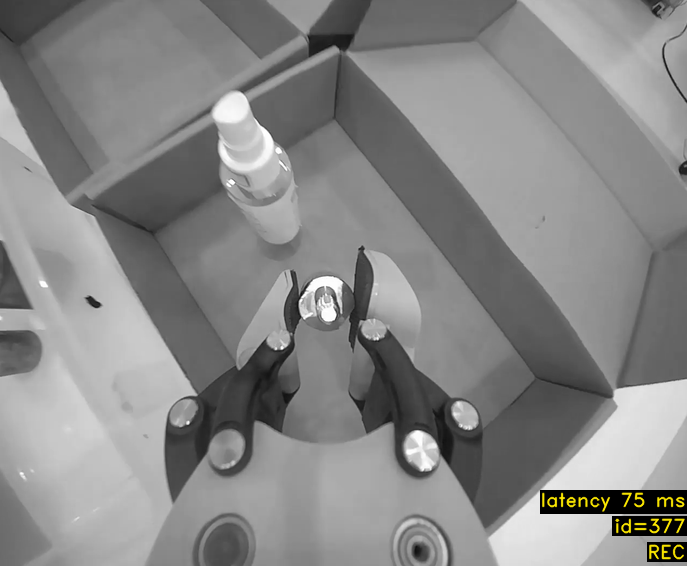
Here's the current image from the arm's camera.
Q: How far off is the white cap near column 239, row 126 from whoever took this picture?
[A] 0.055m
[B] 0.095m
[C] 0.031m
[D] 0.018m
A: B
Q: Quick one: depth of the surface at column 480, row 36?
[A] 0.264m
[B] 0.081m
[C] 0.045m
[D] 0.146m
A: A
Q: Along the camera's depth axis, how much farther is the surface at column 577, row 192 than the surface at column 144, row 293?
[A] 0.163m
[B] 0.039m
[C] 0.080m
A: C
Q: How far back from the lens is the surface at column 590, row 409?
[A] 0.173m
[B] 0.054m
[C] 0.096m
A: A
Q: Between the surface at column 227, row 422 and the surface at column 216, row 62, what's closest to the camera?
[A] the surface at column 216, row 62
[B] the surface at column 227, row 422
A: B
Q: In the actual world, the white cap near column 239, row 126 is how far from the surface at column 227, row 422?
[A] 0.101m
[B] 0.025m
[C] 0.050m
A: A
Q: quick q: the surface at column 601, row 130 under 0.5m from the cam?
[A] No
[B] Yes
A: B
